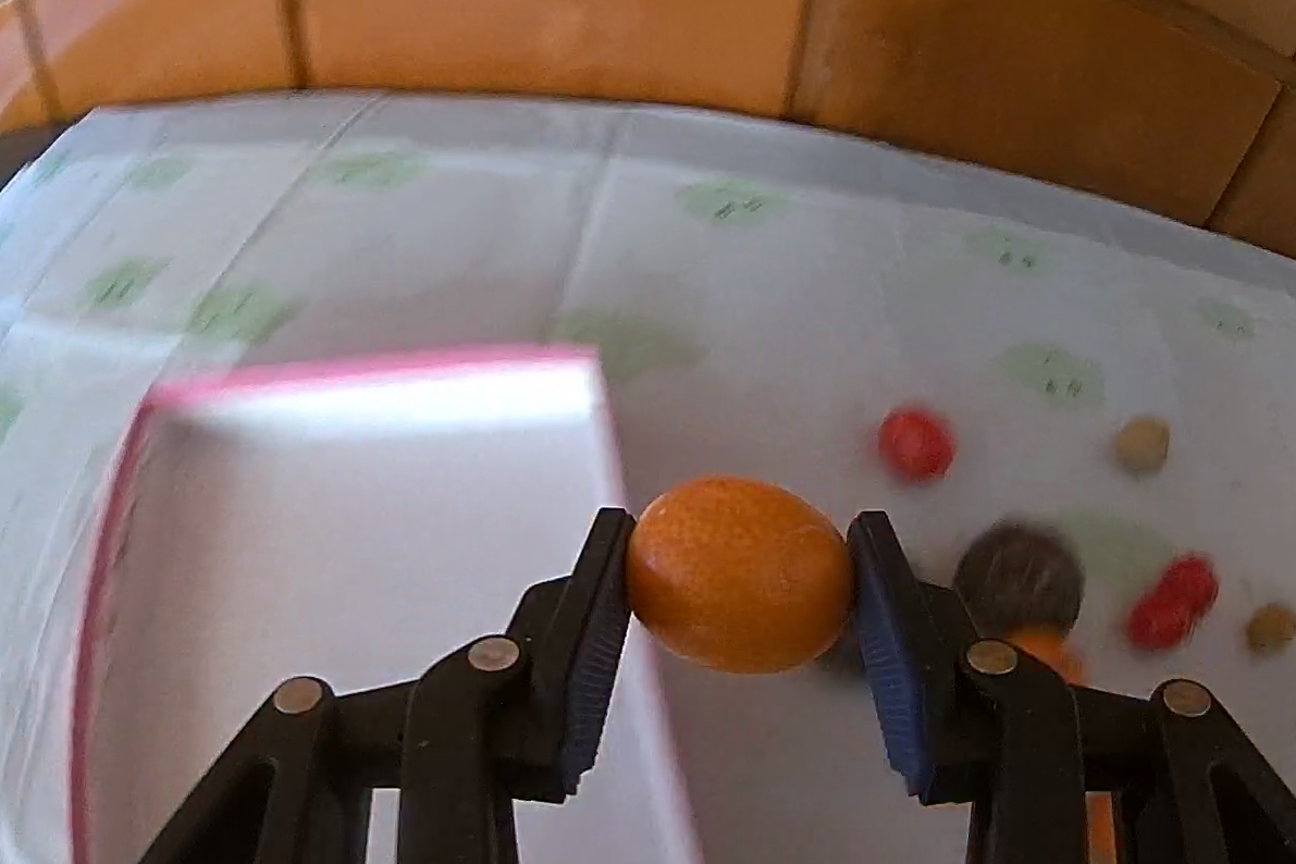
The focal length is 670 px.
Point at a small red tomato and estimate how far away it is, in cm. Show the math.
Pixel: (916, 444)
Edge pixels: (887, 415), (943, 472)
Size in pixels = √((943 − 887)² + (472 − 415)²) = 80 px
Real size ≈ 3.2 cm
Depth = focal length × real size ÷ size in pixels = 670 × 3.2 ÷ 80 = 26.8 cm
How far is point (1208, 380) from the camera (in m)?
0.334
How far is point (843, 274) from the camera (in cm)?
33.1
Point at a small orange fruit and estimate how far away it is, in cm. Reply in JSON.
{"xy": [741, 577], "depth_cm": 9.7}
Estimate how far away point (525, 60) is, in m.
0.410
